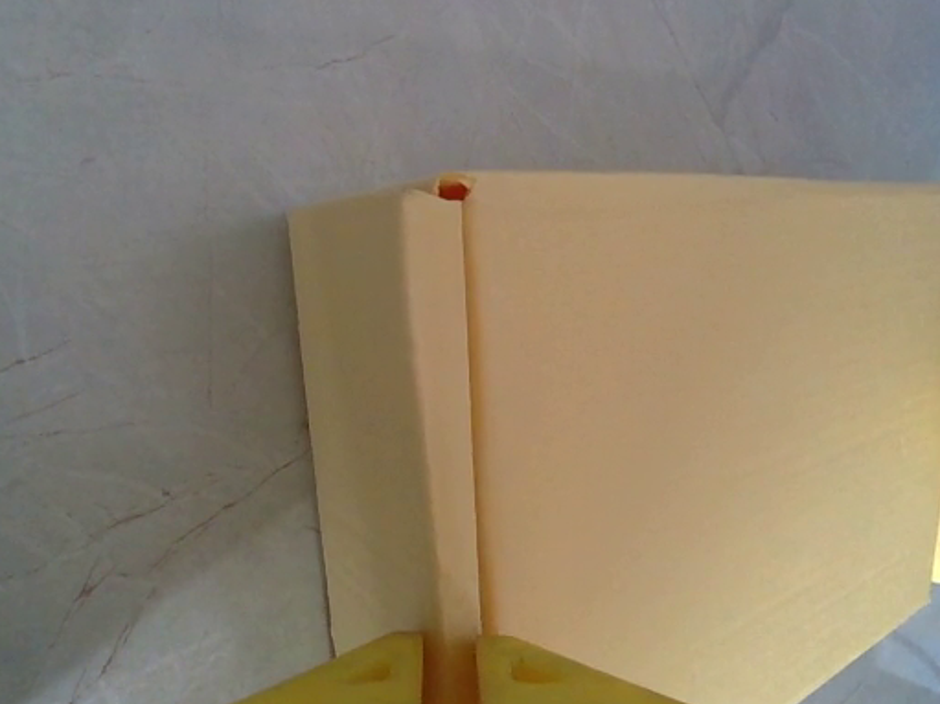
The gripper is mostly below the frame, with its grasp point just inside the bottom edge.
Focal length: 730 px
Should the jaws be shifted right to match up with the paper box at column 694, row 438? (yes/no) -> Yes
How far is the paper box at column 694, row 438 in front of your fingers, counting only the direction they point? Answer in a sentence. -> The axial distance from the jaws to the paper box at column 694, row 438 is 33 mm.
